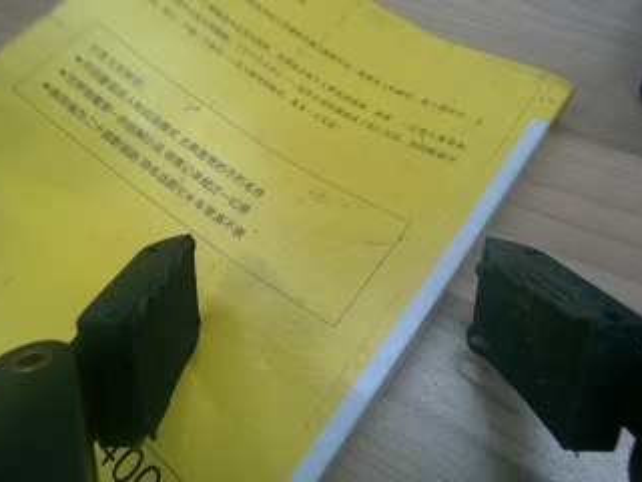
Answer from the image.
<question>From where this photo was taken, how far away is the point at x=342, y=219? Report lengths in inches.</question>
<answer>About 4.7 in</answer>
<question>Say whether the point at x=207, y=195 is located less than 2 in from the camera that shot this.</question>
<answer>No</answer>
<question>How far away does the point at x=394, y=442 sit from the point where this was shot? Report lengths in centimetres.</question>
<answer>About 9.7 cm</answer>
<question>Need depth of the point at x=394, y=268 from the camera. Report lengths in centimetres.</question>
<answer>About 10.9 cm</answer>
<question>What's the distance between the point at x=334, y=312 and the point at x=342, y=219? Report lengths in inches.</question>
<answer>About 1.1 in</answer>
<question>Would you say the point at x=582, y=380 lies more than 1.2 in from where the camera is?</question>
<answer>Yes</answer>
